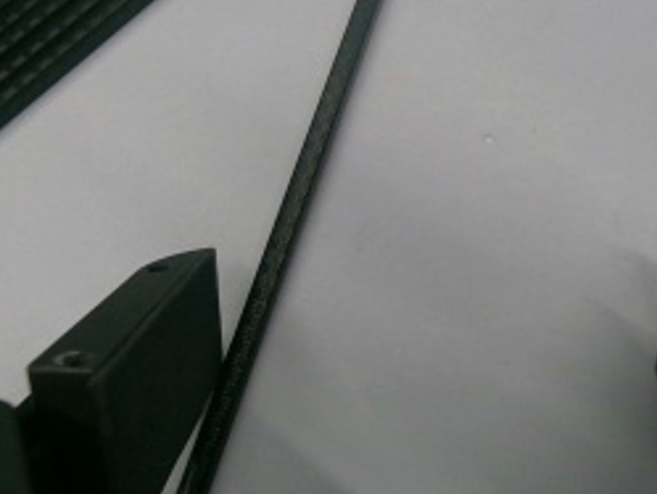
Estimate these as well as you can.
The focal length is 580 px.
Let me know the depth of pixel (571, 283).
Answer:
approximately 4.2 inches
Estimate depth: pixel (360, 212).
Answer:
approximately 4.6 inches
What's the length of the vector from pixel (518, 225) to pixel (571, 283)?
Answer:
approximately 0.6 inches
